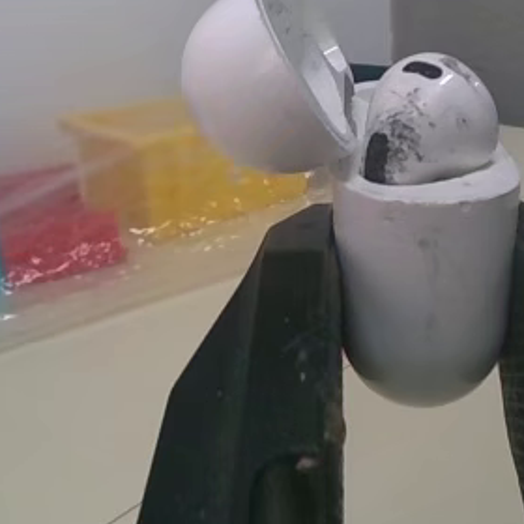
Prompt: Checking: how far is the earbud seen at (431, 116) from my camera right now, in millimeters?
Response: 75 mm.

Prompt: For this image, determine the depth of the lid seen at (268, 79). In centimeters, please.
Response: 7 cm.

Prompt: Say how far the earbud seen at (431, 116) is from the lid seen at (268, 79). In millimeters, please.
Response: 17 mm.

